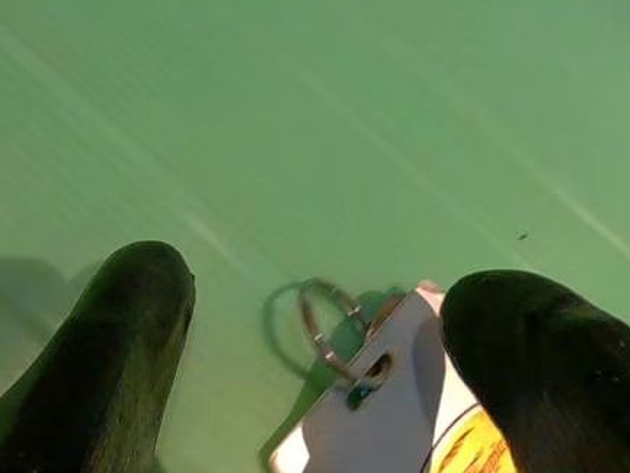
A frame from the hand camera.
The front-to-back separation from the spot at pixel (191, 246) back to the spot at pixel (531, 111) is 0.05 m.
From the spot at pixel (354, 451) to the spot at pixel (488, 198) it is 0.08 m.
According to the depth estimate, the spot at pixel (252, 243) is 0.13 m from the camera.
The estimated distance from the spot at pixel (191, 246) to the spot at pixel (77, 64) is 0.05 m.
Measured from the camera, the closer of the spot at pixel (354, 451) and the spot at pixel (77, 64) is the spot at pixel (354, 451).
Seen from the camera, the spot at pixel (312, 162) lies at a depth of 0.14 m.
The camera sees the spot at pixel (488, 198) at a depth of 0.15 m.
